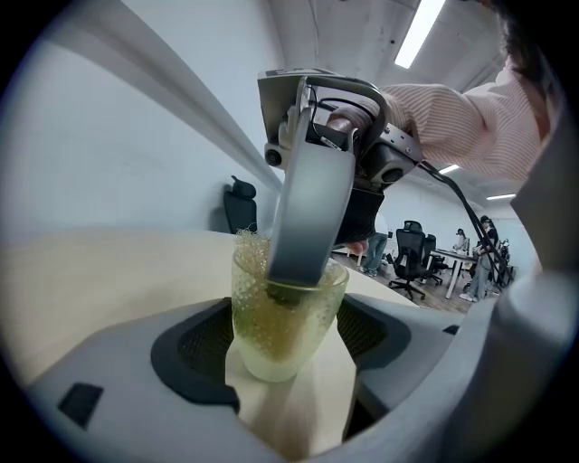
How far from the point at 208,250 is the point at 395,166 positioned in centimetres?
43.3

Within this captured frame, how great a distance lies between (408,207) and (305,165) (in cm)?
521.5

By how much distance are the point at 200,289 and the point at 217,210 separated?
95.5 centimetres

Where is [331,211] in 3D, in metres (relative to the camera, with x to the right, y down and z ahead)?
(0.022, -0.010, 0.067)

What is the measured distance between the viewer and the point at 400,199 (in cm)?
357.5

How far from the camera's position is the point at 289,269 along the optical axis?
0.216ft

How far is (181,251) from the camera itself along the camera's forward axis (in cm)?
30.4

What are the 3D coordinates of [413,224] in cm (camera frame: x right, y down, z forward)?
(190.4, -8.0, 162.8)

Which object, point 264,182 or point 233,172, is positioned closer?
point 233,172

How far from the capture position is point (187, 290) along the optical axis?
0.170m

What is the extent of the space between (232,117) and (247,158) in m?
0.569

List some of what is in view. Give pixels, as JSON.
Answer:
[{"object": "bumpy green glass cup", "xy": [282, 336]}]

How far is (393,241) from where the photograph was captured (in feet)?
10.759

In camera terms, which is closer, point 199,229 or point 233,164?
point 199,229

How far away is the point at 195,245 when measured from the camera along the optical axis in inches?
14.69

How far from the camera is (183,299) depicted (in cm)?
14.8

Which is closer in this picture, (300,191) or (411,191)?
(300,191)

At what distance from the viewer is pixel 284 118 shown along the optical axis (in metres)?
0.111
